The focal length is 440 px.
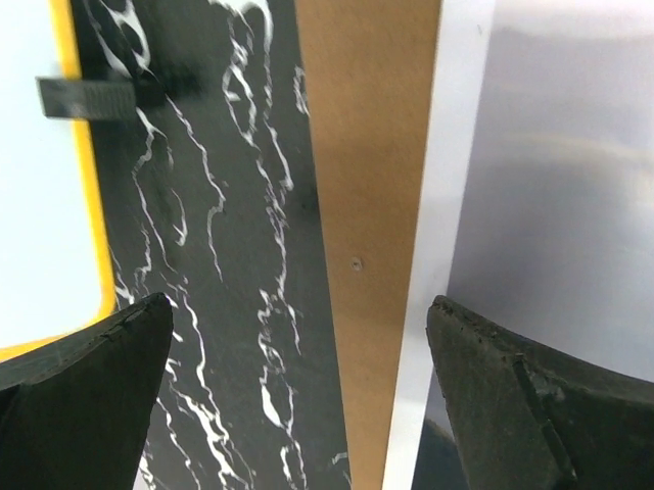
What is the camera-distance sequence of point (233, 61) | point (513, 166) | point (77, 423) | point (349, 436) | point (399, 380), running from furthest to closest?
point (349, 436), point (399, 380), point (233, 61), point (513, 166), point (77, 423)

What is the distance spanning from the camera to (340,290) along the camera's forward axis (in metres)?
0.173

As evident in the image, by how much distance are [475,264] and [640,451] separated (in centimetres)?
9.1

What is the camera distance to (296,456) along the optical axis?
0.236m

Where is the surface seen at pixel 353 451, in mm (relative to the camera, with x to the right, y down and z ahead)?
(12, 100, 212)

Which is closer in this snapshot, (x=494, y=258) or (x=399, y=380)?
(x=494, y=258)

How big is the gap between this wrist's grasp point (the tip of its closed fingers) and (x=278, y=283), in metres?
0.039

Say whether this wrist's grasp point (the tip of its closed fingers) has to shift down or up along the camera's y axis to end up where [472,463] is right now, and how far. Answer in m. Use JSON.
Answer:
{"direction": "down", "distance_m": 0.036}

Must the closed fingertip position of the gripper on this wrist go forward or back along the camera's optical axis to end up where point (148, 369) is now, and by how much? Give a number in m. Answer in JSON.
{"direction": "back", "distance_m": 0.026}

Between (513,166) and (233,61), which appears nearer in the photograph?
(513,166)

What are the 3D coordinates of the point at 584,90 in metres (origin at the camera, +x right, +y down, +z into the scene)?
(0.064, -0.039, 0.113)

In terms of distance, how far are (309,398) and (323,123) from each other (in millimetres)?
130

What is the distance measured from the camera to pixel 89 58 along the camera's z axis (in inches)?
6.96

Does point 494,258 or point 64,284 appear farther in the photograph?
point 64,284

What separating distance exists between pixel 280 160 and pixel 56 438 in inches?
4.34

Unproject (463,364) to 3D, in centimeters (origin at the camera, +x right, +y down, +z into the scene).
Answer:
(3.6, 3.1, 11.7)

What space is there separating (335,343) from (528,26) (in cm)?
13.1

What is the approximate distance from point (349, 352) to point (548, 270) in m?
0.084

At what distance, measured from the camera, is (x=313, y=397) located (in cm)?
20.9

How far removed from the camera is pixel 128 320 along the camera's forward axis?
0.111 m

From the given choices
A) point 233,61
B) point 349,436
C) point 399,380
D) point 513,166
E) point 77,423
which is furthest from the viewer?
point 349,436

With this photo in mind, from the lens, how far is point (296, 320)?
0.626ft

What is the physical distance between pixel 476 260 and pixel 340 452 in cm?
12.9

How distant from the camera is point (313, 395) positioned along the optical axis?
208 millimetres

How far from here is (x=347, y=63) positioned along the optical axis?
13.4cm

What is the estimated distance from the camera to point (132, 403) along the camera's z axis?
111 millimetres

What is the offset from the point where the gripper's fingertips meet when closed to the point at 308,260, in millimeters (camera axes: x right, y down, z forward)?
(2, -13, 25)
